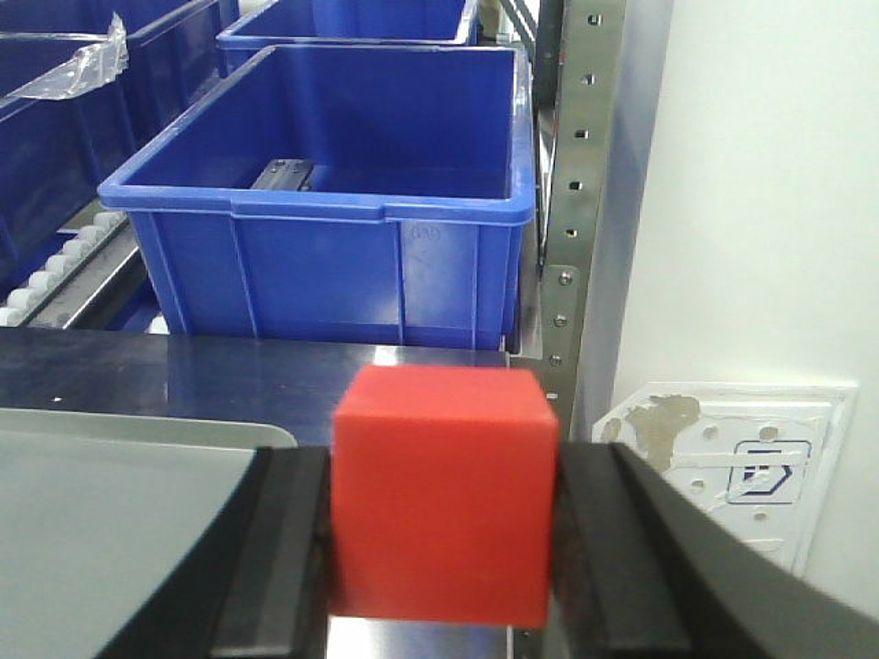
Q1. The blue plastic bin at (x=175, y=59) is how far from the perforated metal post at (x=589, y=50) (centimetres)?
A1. About 72.9 cm.

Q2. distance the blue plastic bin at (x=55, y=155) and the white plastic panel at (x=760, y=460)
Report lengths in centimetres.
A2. About 91.1 cm.

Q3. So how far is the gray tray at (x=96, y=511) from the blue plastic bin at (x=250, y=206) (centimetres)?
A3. About 23.5 cm.

